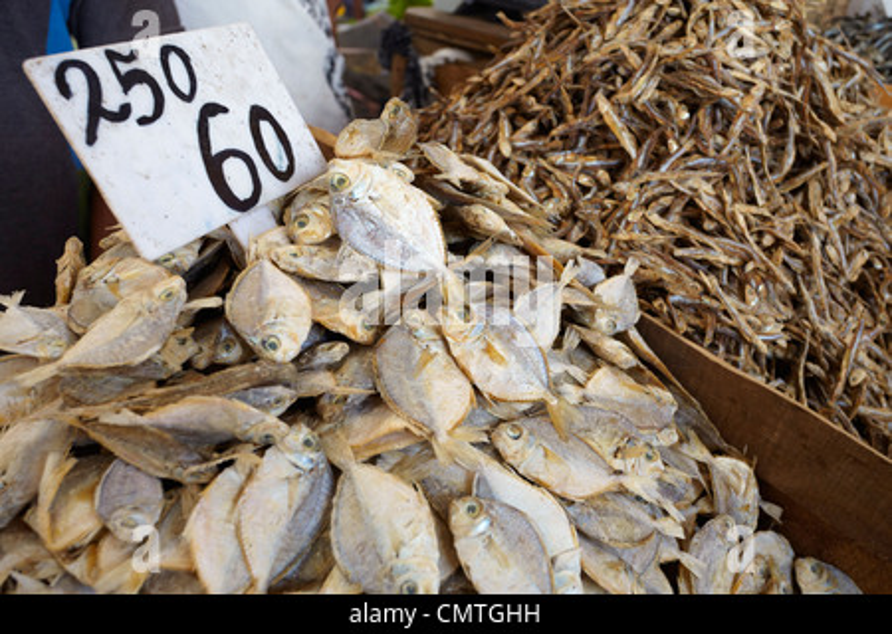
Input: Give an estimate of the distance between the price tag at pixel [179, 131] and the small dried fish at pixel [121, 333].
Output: It's about 12.1 cm.
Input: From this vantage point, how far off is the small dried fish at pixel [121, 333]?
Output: 34.3 cm.
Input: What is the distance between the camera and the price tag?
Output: Estimated at 39.2 cm.
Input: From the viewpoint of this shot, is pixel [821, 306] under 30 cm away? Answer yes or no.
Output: No
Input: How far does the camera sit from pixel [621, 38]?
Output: That's 55.3 cm.
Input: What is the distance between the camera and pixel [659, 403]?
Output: It's about 41.3 cm away.
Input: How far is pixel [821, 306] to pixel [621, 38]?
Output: Roughly 25.1 cm.
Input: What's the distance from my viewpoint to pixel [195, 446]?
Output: It's roughly 34.0 cm from the lens.
